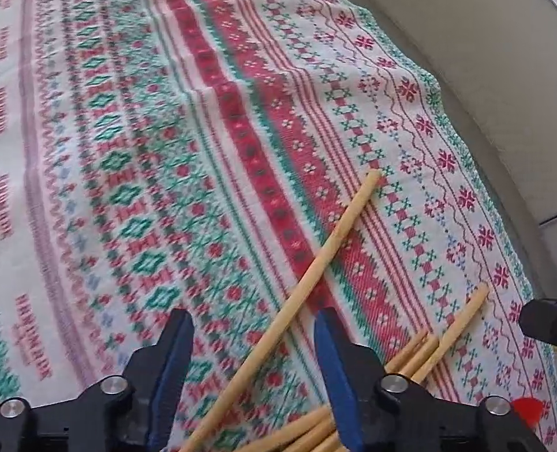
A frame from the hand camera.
1. What's the depth of pixel [436, 20] in this frame (cm)? A rough figure will do. Just the number.
55
2. What's the depth of the patterned tablecloth at [79, 81] in this frame (cm)? A rough figure will do. Just the number.
18
3. What's the depth of pixel [31, 346] in this frame (cm)? A rough figure will do. Just the number.
13
4. What's the depth of pixel [107, 93] in this frame (cm)? A rough figure will do. Just the number.
18
5. What's the depth of pixel [399, 7] in this frame (cm)? A rough figure will do. Just the number.
61
6. What's the depth of pixel [404, 352] in this frame (cm)? A rough figure will do. Just the number.
17
7. What's the length of the vector from the patterned tablecloth at [79, 81] to pixel [436, 20] (cm)? A rough figure will do. Just the number.
65
8. Which one is deeper in the image, pixel [10, 279] or pixel [439, 383]?
pixel [439, 383]
